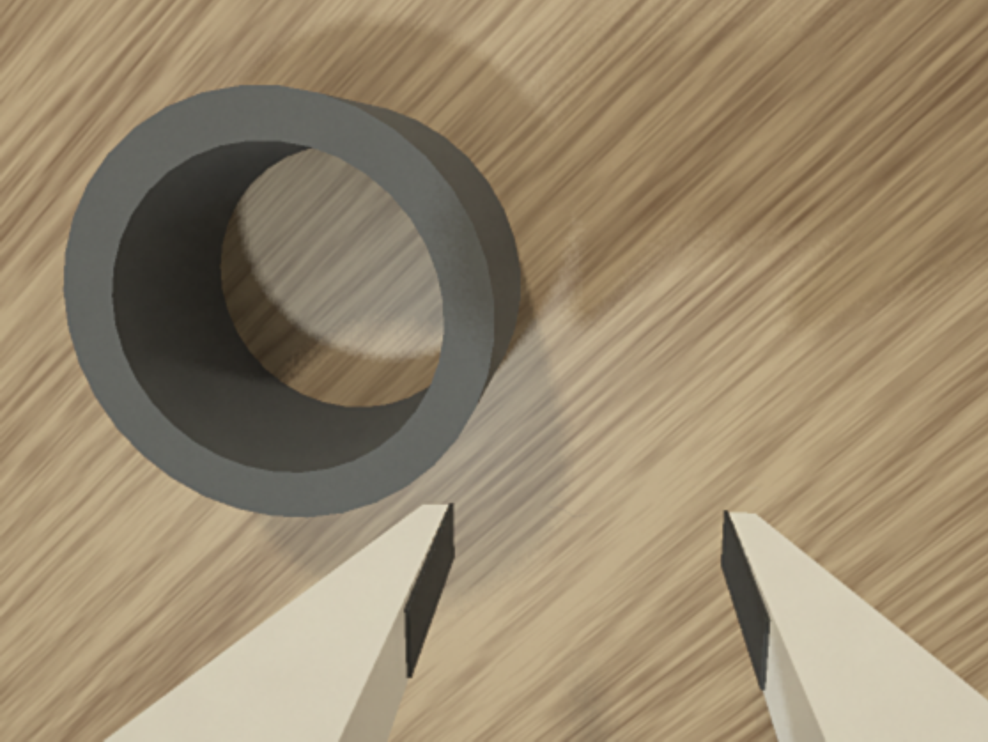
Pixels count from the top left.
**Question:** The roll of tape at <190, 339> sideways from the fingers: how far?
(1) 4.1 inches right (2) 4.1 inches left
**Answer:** 2

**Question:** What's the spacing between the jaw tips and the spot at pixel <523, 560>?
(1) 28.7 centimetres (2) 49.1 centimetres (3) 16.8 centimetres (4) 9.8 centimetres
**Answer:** 4

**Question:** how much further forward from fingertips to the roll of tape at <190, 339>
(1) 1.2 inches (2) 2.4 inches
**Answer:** 2

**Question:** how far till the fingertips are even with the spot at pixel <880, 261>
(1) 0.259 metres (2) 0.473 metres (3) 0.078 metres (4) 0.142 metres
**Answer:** 3

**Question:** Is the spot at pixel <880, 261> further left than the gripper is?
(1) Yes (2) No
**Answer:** 2

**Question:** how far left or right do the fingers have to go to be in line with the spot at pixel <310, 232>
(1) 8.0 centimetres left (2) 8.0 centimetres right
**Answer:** 1

